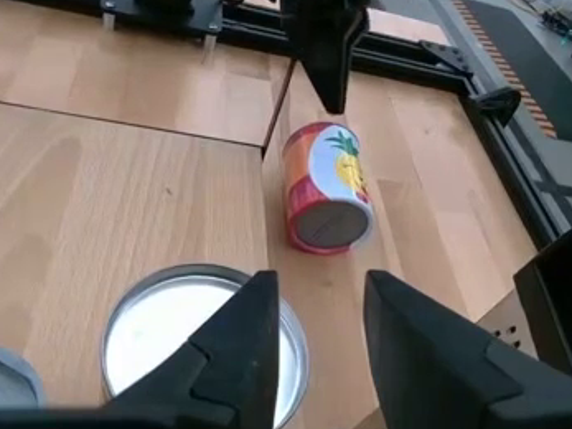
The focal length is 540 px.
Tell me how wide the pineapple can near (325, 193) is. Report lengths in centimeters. 5.9 centimeters
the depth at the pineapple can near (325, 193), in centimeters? 37.4 centimeters
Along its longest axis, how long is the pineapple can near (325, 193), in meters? 0.103 meters
